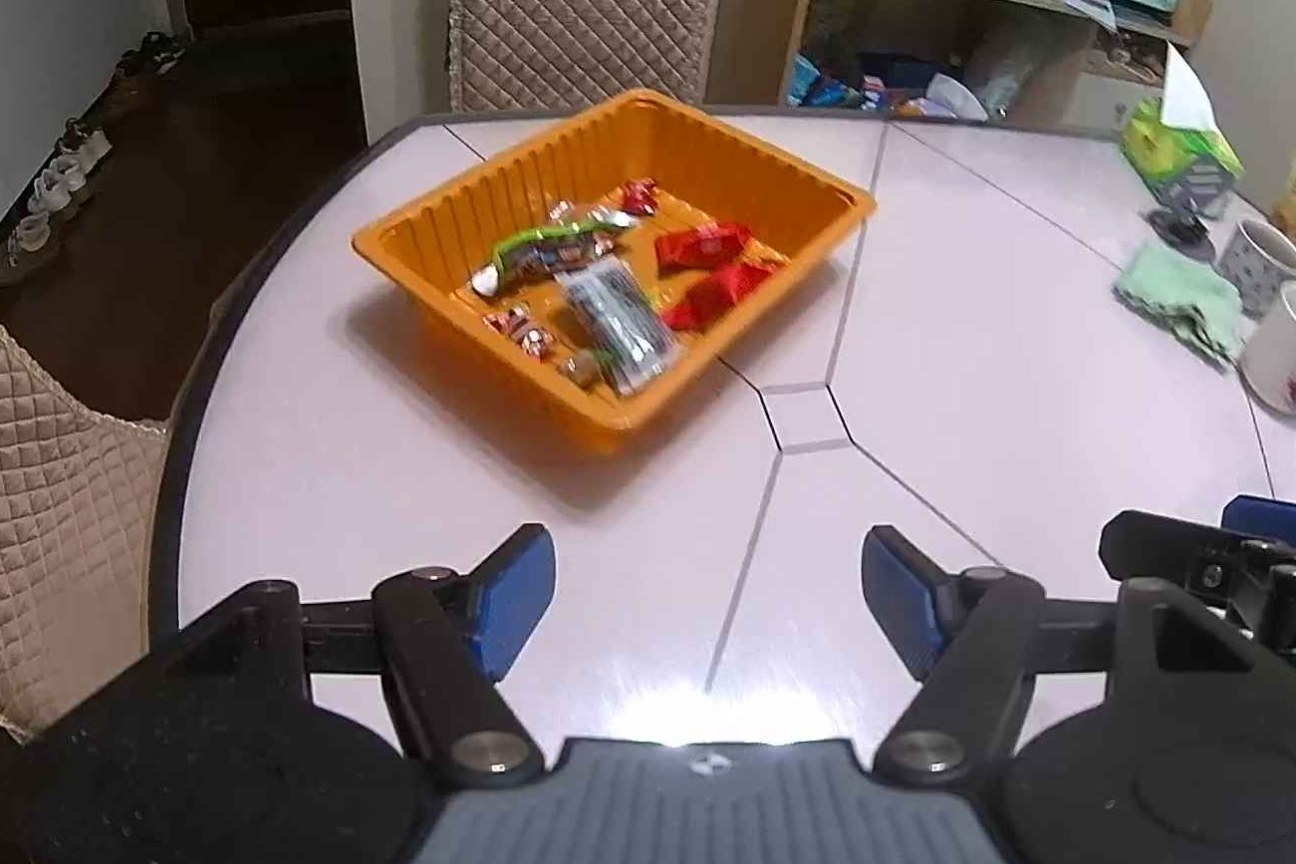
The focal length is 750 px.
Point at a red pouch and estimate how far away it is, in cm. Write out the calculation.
Location: (703, 246)
Opposite edges: (656, 248), (747, 243)
Apparent size = sqrt((747 - 656)**2 + (248 - 243)**2) = 91 px
Physical size ~ 6.4 cm
Distance from the camera = focal length * physical size / apparent size = 750 * 6.4 / 91 = 52.7 cm
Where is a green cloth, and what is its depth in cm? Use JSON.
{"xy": [1163, 286], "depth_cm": 56.6}
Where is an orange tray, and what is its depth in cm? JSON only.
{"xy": [714, 174], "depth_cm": 54.8}
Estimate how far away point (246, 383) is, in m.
0.40
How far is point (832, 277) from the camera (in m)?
0.54
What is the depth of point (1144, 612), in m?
0.08
